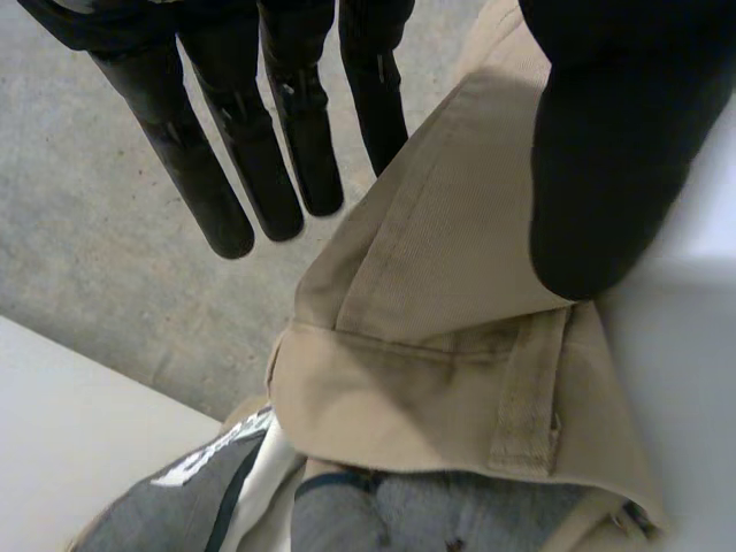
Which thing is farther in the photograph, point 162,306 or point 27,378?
point 162,306

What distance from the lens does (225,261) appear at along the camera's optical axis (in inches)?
17.18

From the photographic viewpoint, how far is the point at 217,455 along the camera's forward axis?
176mm

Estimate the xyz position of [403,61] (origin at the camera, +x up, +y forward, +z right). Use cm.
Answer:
(22.6, 46.5, 3.5)

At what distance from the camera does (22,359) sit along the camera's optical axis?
36.0 cm

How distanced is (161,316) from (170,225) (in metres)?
0.086

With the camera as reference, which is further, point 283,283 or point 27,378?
point 283,283

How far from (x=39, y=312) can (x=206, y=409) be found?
0.173m

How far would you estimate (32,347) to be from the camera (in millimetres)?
374

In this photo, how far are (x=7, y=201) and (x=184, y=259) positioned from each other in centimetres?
15.4

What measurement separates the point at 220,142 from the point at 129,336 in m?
0.202

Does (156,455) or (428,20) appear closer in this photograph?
(156,455)

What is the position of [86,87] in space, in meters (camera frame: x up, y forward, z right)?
(0.172, 0.401, -0.253)

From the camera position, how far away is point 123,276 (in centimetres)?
41.6

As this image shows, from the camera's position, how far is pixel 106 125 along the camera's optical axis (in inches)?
15.98

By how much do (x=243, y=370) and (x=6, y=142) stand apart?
289 millimetres

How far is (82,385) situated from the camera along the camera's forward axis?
37.1 centimetres

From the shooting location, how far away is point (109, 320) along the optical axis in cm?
41.6

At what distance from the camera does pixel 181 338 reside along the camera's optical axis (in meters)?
0.431

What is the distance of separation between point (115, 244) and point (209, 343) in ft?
0.411

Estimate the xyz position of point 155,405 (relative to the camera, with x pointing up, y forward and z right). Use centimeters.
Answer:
(-11.1, 39.5, -18.8)
